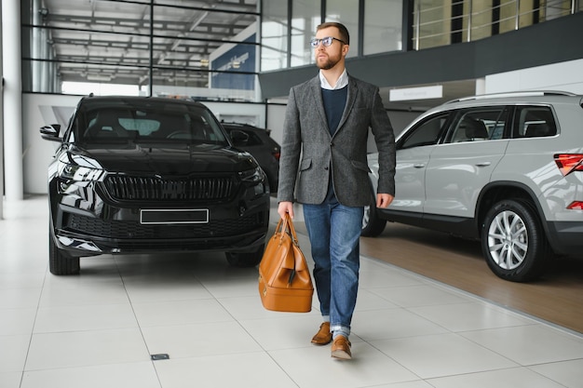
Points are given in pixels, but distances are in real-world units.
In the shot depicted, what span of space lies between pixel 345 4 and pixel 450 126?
888 cm

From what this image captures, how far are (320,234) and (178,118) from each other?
3.03 meters

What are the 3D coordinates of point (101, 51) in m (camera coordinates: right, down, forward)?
(-4.83, -3.62, 16.39)

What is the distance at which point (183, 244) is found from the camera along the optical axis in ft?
16.2

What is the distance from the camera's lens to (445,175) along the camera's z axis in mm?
6430

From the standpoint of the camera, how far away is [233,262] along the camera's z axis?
19.6ft

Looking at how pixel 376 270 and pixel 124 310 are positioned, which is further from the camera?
pixel 376 270

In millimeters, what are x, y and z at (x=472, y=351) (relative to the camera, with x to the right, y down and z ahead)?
(1026, 892, 3660)

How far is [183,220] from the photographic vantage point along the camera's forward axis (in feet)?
16.0

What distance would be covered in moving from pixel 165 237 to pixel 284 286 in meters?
1.77

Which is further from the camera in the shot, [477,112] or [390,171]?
[477,112]

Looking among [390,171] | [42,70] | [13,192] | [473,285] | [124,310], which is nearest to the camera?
[390,171]

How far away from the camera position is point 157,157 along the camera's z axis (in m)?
5.09

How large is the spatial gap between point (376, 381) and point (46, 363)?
168 centimetres

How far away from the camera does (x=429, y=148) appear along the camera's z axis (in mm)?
6781

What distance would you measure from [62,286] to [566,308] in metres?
3.83

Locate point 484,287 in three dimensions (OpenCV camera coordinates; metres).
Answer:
(1.60, 0.78, 5.34)

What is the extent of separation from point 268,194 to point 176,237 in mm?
912

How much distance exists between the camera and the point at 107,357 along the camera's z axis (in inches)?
134

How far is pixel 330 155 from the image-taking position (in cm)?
342

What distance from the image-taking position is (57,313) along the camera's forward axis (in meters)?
4.29

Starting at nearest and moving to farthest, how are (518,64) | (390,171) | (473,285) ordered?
(390,171) → (473,285) → (518,64)

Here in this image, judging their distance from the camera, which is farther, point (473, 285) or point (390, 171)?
point (473, 285)
